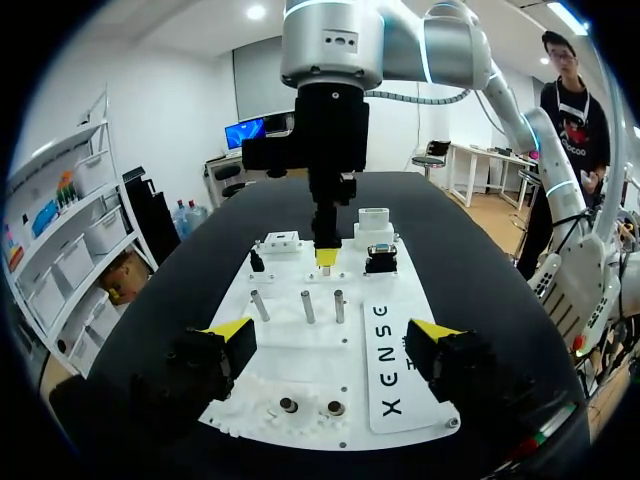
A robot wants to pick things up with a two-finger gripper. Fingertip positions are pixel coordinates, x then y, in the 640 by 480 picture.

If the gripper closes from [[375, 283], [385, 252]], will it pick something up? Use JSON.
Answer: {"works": true}

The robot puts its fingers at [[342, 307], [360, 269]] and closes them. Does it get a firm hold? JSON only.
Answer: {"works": false, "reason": "finger_hits_object"}

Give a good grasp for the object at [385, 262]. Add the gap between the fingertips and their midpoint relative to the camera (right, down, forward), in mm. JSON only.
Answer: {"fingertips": [[353, 271], [406, 262]], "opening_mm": 70, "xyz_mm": [64, 28, 257]}

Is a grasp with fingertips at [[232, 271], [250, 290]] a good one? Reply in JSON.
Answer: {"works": false, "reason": "misses"}

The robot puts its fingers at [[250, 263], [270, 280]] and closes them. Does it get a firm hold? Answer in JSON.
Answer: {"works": true}

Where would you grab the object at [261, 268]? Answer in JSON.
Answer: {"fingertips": [[246, 270], [274, 270]]}

